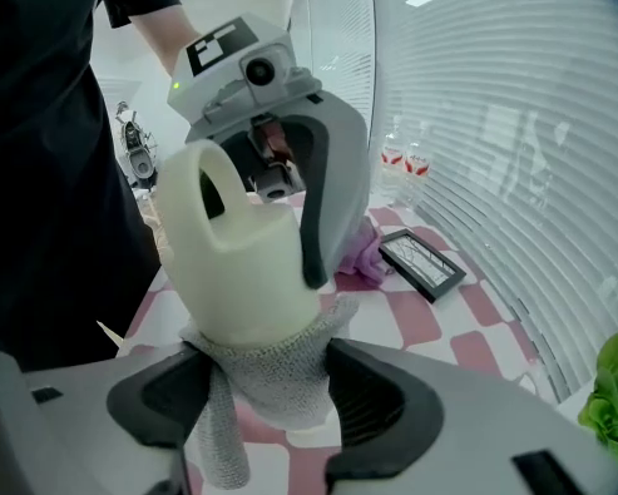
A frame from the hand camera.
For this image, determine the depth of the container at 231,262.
5.3 cm
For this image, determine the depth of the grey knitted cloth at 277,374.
8.2 cm
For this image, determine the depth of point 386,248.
34.4 cm
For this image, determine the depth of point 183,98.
9.3 cm
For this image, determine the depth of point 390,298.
27.3 cm
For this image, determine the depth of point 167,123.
212.2 cm
